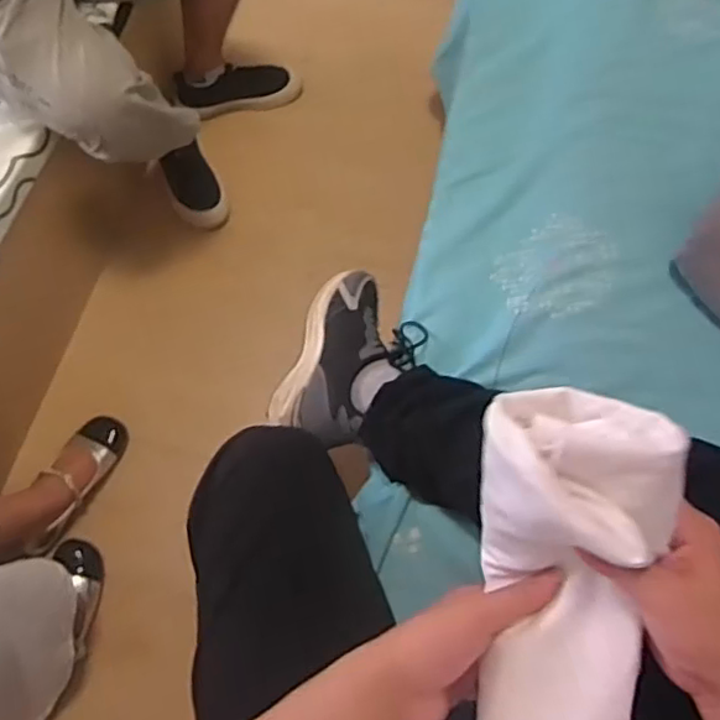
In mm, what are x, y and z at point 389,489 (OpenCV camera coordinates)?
(31, 139, 831)

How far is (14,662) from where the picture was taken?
3.081 ft

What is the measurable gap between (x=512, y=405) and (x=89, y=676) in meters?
0.95

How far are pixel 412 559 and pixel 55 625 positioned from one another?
51.1 centimetres

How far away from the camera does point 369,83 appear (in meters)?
1.43

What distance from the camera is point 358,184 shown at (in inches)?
52.79

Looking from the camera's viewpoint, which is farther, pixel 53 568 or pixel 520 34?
pixel 520 34

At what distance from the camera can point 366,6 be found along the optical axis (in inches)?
63.85

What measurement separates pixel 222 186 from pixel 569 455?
1.11m

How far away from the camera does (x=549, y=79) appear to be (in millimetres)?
1068

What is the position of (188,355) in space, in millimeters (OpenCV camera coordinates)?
(-325, -18, 1331)

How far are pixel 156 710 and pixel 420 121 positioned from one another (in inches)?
44.15

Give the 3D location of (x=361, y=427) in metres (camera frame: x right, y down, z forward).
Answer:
(0.001, 0.068, 0.802)

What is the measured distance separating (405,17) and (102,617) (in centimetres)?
138.6

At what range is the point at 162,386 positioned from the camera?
1.31 m

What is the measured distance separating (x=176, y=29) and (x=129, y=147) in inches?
20.06

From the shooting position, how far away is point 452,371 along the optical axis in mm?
863

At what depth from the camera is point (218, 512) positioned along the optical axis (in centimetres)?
70.0

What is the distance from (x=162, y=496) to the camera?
124.4cm
